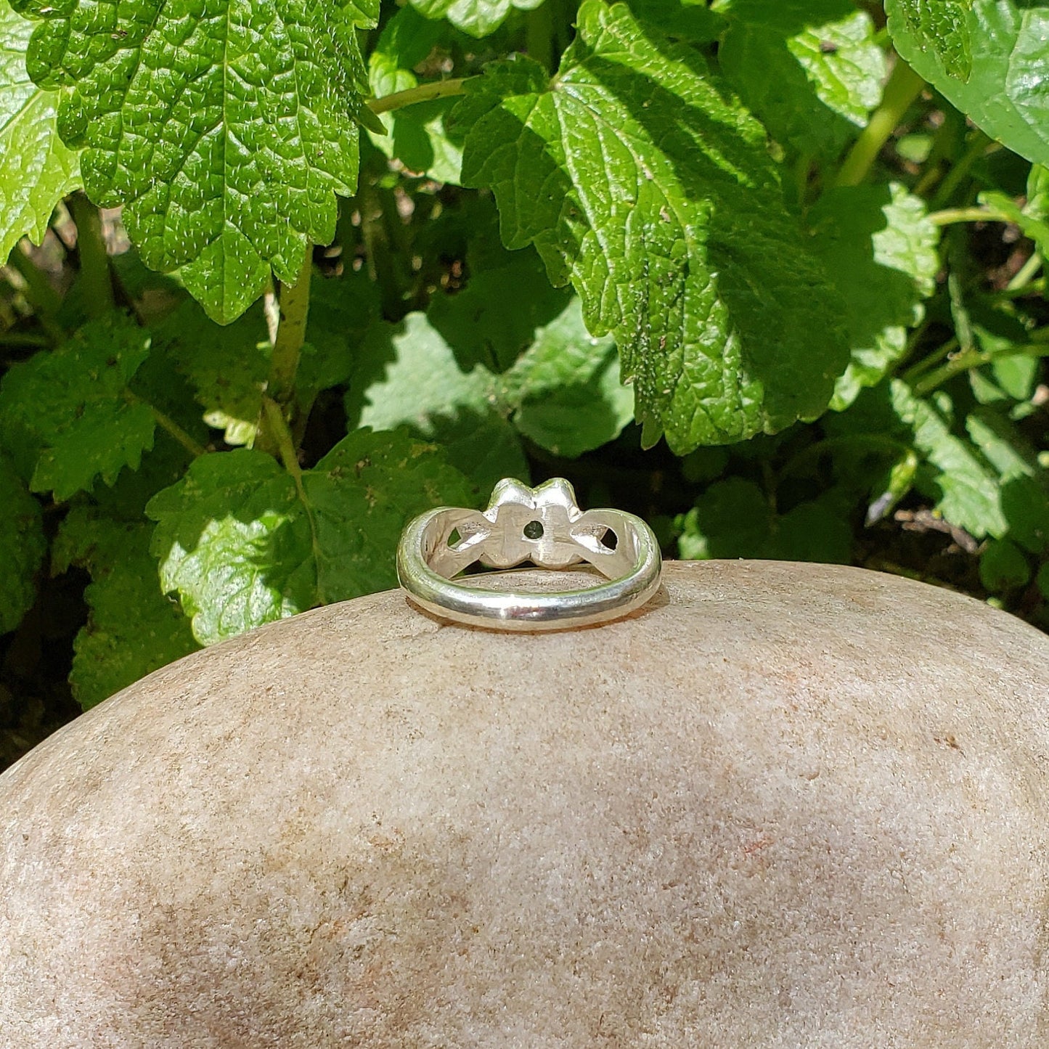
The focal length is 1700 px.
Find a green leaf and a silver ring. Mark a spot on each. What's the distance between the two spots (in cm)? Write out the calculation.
Green leaf: at (292, 528), depth ≈ 15.8 cm
Silver ring: at (535, 542), depth ≈ 15.4 cm
Offset across the image ≈ 2.3 cm
Depth offset = 15.8 − 15.4 = 0.4 cm
Total distance = √(offset across the image² + depth offset²) = √(2.3² + 0.4²) = 2.3 cm
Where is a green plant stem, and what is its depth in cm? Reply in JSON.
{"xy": [284, 355], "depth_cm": 16.4}
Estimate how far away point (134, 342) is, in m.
0.166
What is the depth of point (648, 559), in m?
0.138
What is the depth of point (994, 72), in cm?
15.2
